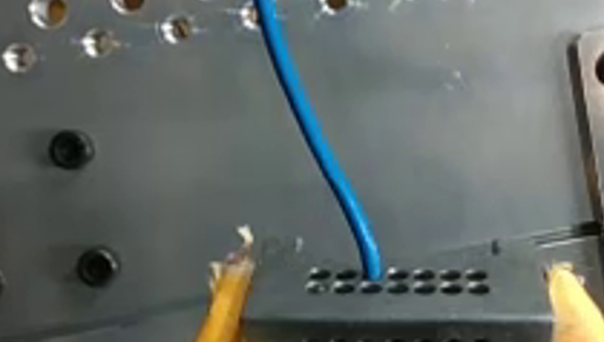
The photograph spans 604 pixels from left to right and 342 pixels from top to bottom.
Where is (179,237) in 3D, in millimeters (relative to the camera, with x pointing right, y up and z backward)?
(-31, -17, -228)

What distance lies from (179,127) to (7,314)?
66 mm

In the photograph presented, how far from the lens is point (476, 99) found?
8.61 inches

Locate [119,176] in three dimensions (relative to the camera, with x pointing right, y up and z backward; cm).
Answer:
(-4.6, -0.2, -22.7)

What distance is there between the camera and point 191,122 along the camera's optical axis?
0.735 feet

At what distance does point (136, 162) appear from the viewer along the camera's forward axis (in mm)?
226

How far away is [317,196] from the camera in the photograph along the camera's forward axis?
224 millimetres

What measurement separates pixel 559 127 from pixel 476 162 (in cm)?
2.3

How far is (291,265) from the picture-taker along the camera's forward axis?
131mm

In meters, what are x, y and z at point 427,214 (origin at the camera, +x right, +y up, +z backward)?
(0.032, -0.011, -0.223)

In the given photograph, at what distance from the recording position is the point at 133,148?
0.226 metres

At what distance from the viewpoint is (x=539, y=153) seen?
8.63 inches

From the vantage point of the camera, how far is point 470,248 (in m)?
0.223

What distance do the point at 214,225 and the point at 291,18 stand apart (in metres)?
0.057

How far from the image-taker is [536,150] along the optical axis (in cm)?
21.9

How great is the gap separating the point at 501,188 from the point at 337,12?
62mm

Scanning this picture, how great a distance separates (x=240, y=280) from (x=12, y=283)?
0.118 meters

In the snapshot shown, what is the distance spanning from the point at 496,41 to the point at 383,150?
40mm
